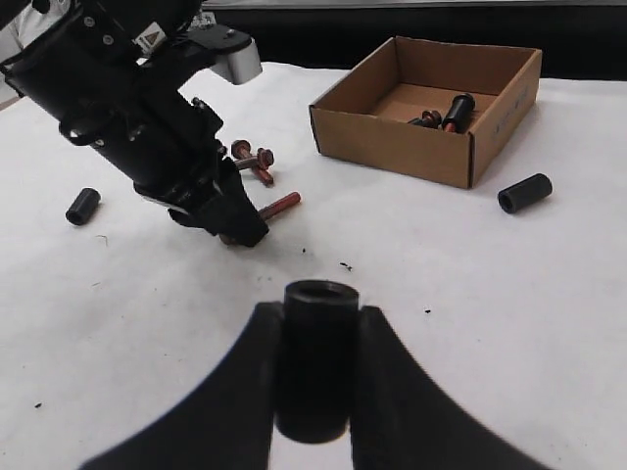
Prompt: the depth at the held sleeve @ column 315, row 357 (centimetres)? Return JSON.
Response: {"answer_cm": 10.4}

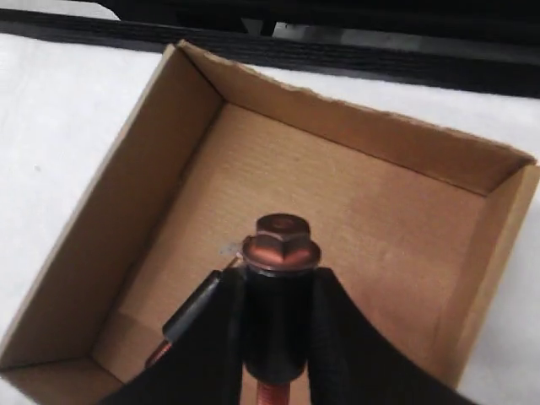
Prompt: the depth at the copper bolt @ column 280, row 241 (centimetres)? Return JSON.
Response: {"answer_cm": 9.7}

